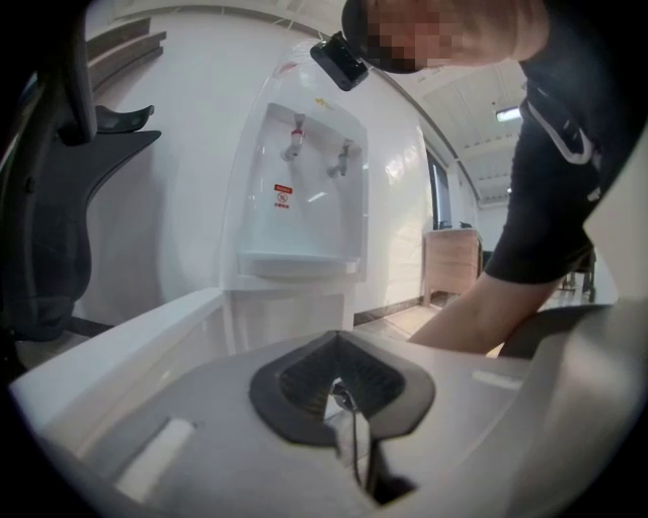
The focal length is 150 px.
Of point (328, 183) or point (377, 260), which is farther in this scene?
point (377, 260)

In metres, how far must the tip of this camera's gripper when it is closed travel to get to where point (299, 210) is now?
0.245

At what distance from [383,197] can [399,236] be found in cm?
35.5

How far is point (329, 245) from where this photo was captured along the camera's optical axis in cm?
33.9

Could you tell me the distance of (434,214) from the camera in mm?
2187

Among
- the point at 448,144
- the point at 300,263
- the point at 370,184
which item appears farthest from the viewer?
the point at 448,144

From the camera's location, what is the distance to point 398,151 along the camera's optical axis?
3.832 feet

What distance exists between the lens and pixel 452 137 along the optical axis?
1.818m

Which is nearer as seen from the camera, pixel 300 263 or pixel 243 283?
pixel 243 283

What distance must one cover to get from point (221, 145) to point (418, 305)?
1.985m

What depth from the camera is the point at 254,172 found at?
0.756 feet

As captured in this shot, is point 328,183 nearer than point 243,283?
No

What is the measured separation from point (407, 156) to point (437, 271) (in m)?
1.156

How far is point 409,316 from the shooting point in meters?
1.214

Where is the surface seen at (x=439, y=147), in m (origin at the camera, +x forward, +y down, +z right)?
(2.070, -2.037, 2.027)

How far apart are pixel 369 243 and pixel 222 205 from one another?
0.866 metres

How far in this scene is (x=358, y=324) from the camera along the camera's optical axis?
3.430 feet

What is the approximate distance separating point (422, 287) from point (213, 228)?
1.836 metres

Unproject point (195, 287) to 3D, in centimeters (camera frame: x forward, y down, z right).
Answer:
(52.1, 12.8, -56.6)

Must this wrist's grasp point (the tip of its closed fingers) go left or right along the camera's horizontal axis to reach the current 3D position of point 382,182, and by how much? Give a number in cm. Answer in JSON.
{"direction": "right", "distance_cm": 39.0}

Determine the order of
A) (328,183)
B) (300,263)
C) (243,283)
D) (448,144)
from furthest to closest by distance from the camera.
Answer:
(448,144) → (328,183) → (300,263) → (243,283)

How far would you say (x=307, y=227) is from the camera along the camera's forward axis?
12.08 inches

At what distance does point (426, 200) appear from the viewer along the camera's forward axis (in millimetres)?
1493

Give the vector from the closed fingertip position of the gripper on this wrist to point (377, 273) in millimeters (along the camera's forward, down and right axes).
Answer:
(977, 63, 341)

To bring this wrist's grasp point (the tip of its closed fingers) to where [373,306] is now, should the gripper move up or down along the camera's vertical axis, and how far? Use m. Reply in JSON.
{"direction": "down", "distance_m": 0.312}

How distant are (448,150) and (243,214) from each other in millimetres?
3661

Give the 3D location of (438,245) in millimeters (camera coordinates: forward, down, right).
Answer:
(1210, -113, 990)
